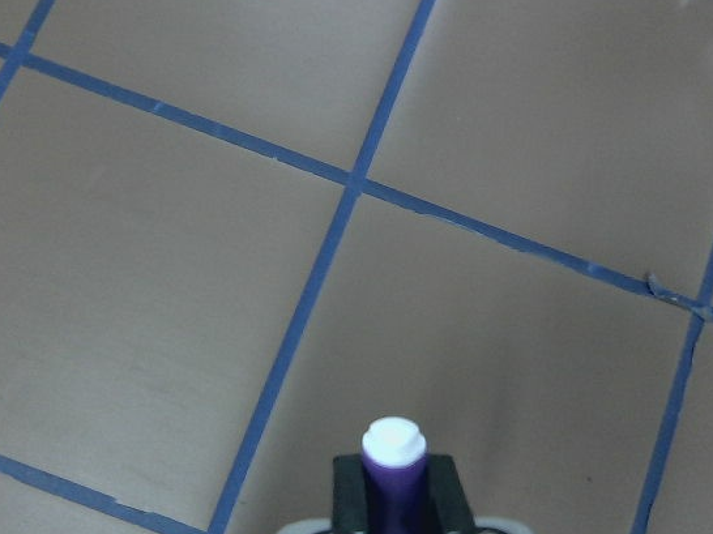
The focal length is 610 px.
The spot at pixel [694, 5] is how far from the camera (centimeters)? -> Approximately 44.8 centimeters.
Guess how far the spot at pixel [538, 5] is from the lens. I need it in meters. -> It's 0.438 meters away.
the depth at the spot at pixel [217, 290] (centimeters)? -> Somewhere near 38.2 centimeters.
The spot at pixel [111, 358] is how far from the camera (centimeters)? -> It's roughly 36.9 centimeters from the lens.
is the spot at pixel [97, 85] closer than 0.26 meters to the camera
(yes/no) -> No.
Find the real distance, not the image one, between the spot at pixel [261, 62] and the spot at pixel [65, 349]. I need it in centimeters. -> Roughly 22.6 centimeters.
